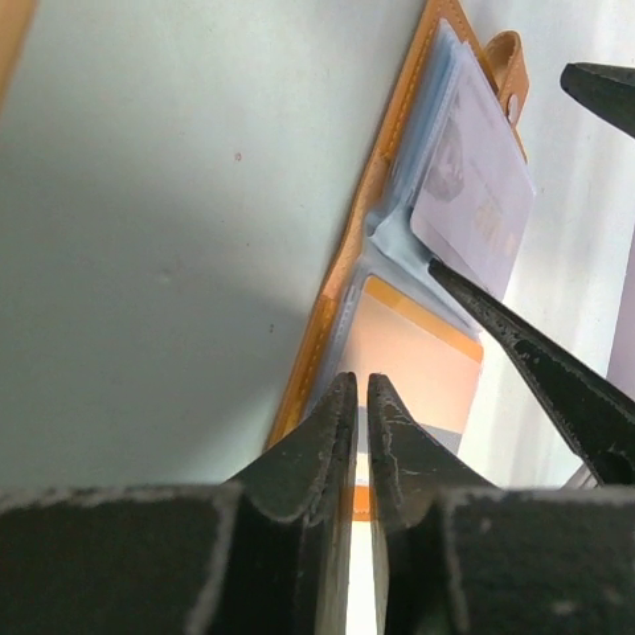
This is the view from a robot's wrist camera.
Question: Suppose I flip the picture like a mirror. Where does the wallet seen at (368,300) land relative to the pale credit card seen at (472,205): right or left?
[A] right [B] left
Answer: [A]

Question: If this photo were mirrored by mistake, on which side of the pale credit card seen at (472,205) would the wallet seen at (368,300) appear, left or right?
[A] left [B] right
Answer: [B]

